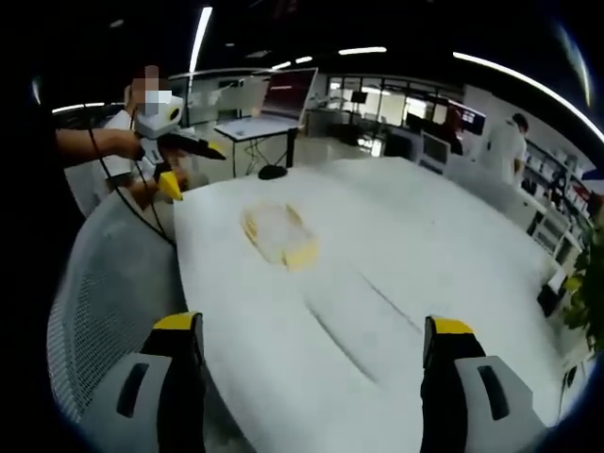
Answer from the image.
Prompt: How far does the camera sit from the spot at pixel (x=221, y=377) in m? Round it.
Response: The spot at pixel (x=221, y=377) sits about 0.17 metres away.

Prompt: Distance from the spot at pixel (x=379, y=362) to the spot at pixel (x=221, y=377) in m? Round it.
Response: Looks like 0.20 metres.

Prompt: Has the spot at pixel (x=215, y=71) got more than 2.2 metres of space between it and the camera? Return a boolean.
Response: True

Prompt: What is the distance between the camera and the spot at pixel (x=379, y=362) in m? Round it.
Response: Estimated at 0.20 metres.

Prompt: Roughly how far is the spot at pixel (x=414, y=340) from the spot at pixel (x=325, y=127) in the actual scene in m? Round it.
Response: Around 5.18 metres.

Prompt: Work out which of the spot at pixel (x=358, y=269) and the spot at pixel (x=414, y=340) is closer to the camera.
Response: the spot at pixel (x=414, y=340)

